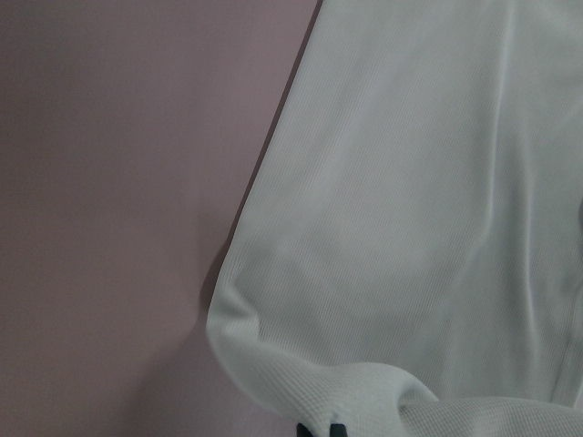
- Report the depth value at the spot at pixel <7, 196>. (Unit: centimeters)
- I'd say 25.5 cm.
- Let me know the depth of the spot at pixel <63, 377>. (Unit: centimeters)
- Around 26.5 cm.
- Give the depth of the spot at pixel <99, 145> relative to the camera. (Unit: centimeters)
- 26.7 cm.
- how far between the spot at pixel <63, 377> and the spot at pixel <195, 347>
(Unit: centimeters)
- About 8.2 cm.
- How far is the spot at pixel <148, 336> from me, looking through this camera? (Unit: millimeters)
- It's roughly 277 mm from the lens.
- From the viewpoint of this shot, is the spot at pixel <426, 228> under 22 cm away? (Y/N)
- N
